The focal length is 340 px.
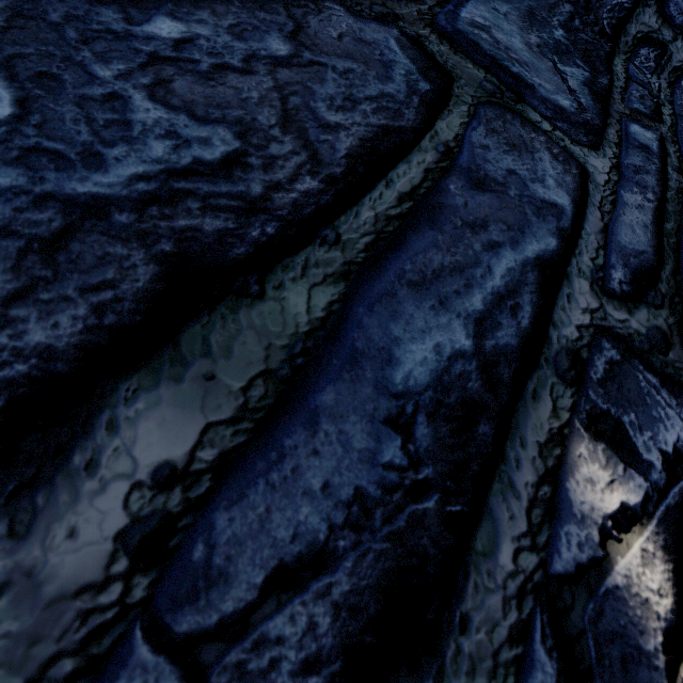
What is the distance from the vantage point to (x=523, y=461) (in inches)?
19.6

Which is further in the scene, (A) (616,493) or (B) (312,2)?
(B) (312,2)

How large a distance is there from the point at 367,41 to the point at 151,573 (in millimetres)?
1139

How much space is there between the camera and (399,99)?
0.79 metres

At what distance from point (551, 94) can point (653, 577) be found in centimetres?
120

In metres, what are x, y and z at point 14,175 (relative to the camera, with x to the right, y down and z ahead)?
(-0.45, -0.23, 0.47)

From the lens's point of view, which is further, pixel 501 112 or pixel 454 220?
pixel 501 112

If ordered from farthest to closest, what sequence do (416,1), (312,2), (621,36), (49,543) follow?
(621,36) → (416,1) → (312,2) → (49,543)

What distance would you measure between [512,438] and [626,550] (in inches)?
8.5

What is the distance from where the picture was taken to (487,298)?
2.00ft

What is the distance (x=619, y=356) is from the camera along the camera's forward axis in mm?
638

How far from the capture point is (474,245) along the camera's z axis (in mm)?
656

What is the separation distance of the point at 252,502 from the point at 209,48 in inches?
33.1

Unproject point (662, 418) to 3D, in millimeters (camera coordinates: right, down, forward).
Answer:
(567, 137, 604)

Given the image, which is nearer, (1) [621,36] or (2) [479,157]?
(2) [479,157]

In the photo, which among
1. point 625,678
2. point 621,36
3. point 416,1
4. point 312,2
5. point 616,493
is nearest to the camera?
point 625,678

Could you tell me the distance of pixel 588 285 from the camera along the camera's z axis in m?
0.70

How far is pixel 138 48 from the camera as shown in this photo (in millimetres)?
631

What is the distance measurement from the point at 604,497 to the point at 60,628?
677 millimetres

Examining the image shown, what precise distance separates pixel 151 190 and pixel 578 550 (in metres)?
0.80

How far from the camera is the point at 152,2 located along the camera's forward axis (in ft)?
2.28

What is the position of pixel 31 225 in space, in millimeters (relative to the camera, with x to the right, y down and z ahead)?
(-406, -152, 448)

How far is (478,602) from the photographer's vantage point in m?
0.41
